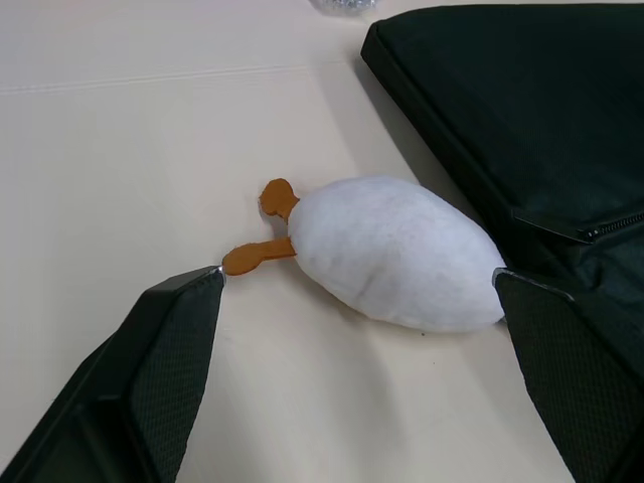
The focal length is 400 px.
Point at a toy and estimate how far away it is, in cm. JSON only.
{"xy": [392, 253], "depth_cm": 14.9}
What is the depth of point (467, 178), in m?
0.200
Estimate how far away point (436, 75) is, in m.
0.231
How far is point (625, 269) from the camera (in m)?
0.161
